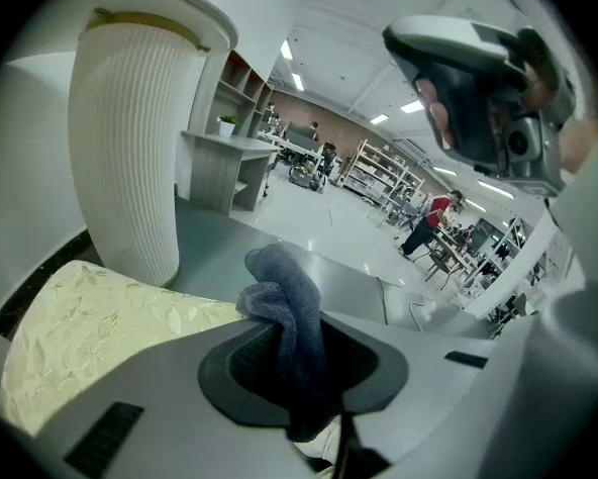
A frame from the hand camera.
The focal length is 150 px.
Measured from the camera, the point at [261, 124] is 9.7 ft away.
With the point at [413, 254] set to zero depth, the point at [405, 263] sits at -1.7 ft.
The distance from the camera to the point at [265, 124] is 9.8 ft.
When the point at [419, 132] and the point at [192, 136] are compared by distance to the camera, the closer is the point at [192, 136].
